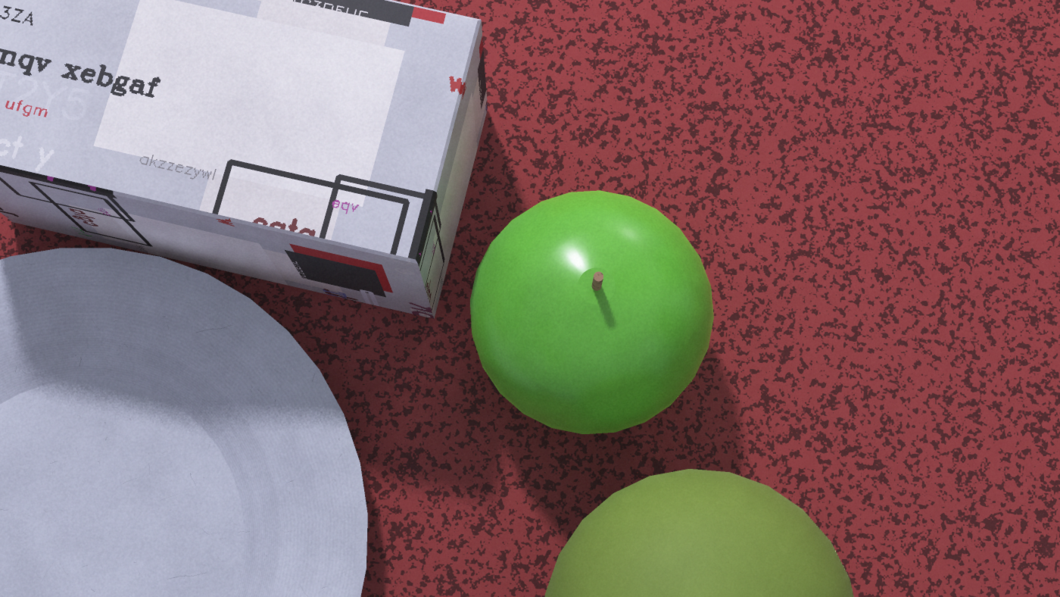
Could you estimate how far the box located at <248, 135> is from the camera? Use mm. 367
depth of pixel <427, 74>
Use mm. 371
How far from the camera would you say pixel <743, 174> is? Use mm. 436
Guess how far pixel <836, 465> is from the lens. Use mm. 416
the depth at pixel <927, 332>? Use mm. 425
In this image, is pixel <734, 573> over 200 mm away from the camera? yes
